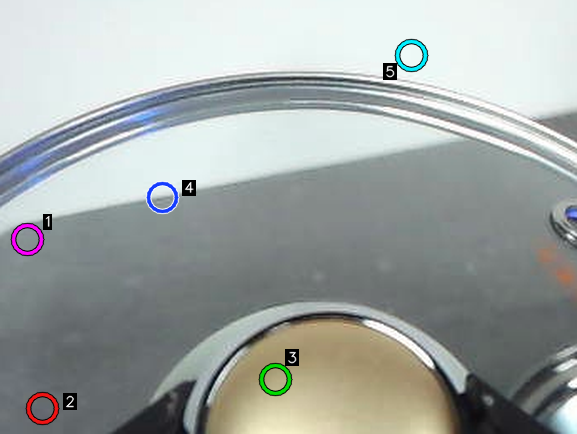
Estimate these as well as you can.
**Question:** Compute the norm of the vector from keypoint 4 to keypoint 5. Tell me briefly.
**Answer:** roughly 32.9 cm

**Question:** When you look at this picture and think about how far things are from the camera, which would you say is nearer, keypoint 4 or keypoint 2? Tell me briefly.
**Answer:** Keypoint 2, by the look of it.

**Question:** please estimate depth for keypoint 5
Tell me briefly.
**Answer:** Around 83.7 cm.

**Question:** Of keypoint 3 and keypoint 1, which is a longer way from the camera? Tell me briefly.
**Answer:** Keypoint 1.

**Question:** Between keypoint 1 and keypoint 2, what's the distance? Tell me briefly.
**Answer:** Estimated: 27.9 cm.

